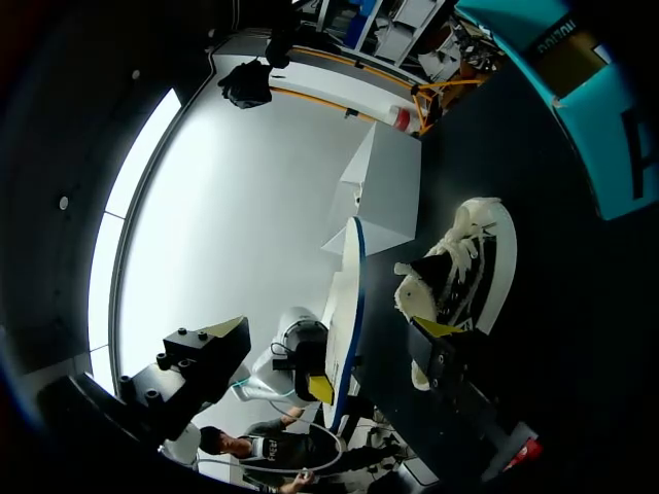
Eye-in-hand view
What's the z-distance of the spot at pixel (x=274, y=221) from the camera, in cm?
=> 162.4cm.
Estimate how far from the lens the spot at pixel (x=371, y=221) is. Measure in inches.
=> 16.9in.
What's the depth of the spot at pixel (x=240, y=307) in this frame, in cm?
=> 151.4cm.
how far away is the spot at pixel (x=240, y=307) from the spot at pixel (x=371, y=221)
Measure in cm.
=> 142.8cm.
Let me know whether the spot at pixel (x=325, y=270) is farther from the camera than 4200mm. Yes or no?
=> No.
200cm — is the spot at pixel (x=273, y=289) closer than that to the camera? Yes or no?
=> Yes.
